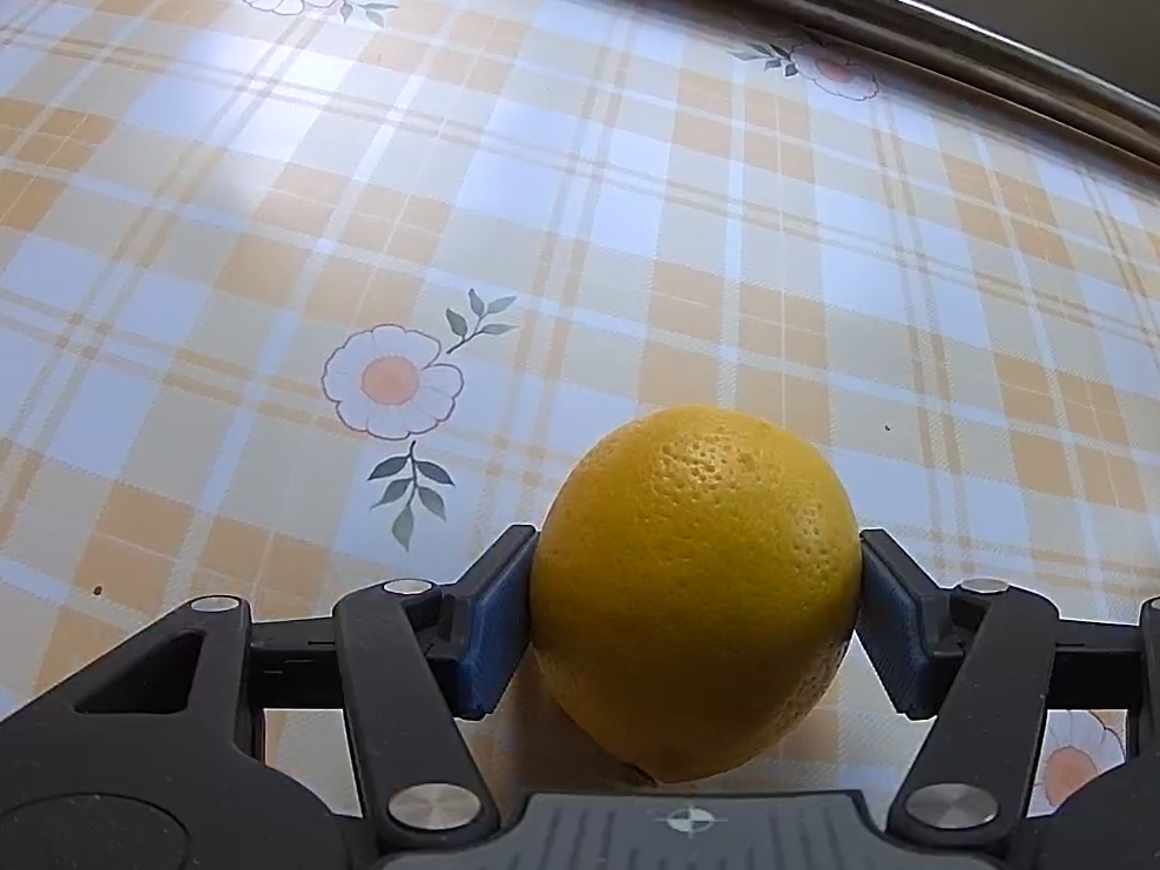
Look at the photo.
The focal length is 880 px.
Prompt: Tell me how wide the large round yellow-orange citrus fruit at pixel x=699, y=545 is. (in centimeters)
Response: Approx. 4.9 centimeters.

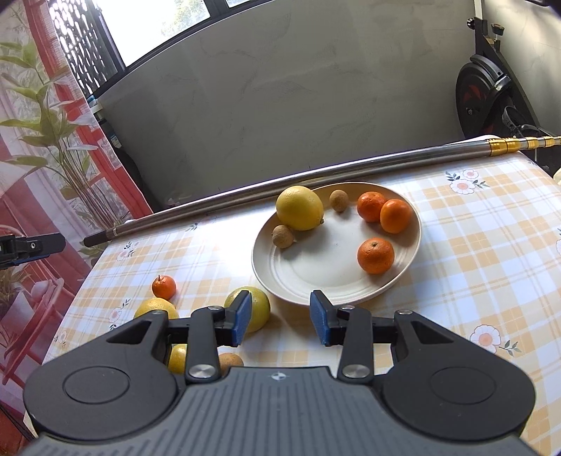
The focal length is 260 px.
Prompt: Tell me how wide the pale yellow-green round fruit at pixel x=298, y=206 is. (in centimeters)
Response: Approx. 5.9 centimeters.

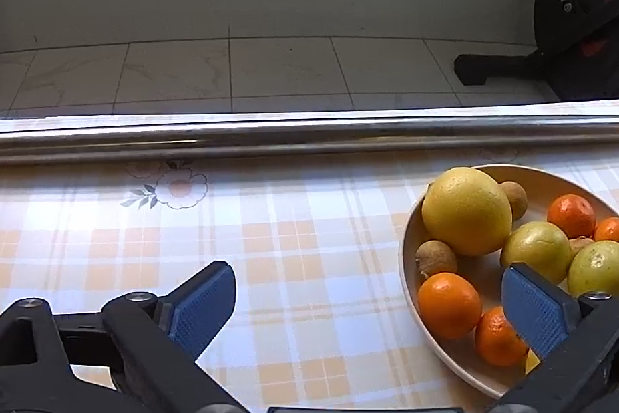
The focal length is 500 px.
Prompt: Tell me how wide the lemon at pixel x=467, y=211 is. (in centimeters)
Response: Approx. 5.9 centimeters.

